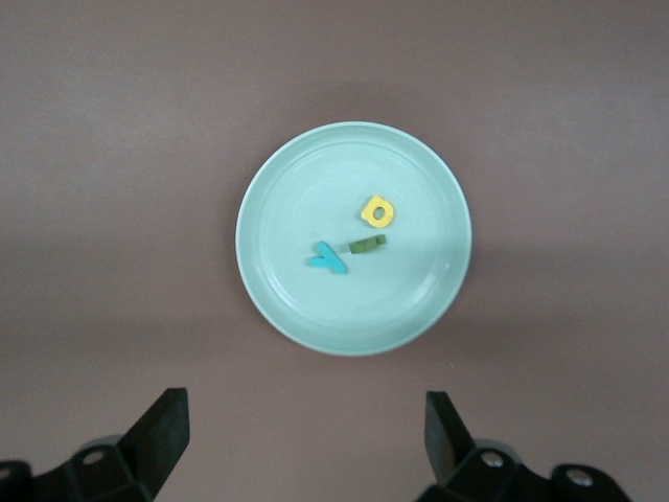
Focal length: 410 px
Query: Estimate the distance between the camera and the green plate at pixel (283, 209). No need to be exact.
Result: about 348 mm
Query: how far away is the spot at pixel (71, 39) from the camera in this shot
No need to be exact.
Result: about 327 mm
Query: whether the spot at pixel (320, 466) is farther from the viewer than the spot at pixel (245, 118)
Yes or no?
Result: yes
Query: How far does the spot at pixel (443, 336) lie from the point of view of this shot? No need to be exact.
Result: about 385 mm
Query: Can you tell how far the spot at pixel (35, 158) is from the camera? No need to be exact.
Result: about 343 mm
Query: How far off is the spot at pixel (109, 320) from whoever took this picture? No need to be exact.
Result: about 370 mm
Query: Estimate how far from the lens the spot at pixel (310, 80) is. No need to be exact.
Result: about 340 mm
